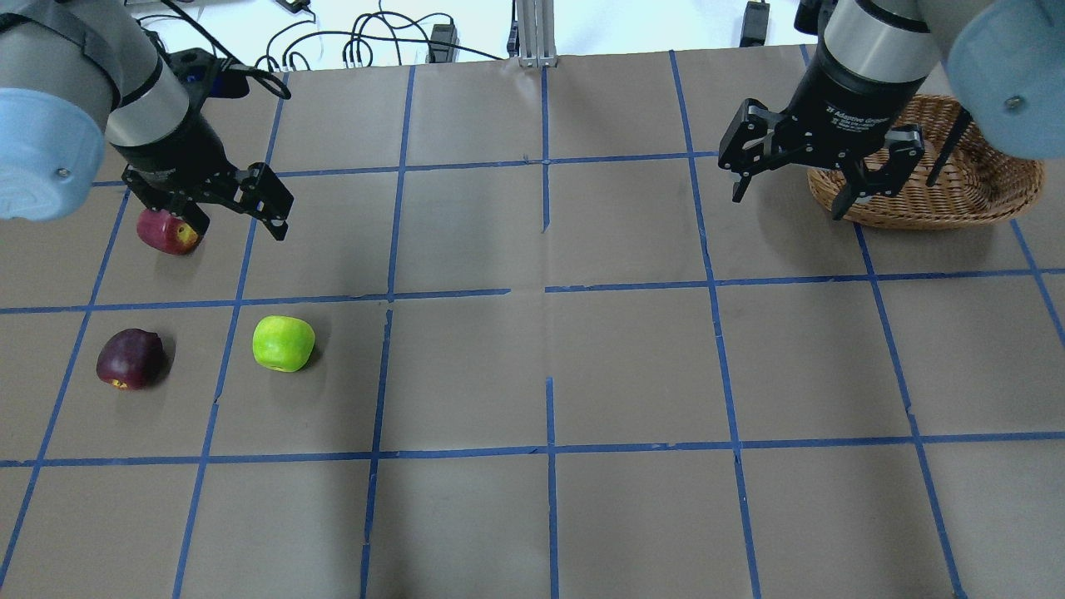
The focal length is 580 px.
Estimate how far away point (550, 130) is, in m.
1.005
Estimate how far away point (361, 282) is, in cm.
90.6
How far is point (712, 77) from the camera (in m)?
1.038
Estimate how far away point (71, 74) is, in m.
0.361
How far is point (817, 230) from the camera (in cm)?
90.3
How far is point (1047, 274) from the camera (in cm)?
85.1
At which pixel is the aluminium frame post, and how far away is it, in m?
(536, 18), 0.971 m
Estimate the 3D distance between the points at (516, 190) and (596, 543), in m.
0.548
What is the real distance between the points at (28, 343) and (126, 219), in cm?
23.8
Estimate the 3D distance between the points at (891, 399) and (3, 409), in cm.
126.6
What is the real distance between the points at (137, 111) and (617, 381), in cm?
62.1
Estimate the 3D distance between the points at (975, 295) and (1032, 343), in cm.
9.1
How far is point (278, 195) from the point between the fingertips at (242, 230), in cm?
8.9
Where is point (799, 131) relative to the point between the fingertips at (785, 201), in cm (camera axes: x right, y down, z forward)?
-2.9, -4.1, -9.1
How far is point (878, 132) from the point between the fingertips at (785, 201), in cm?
13.3
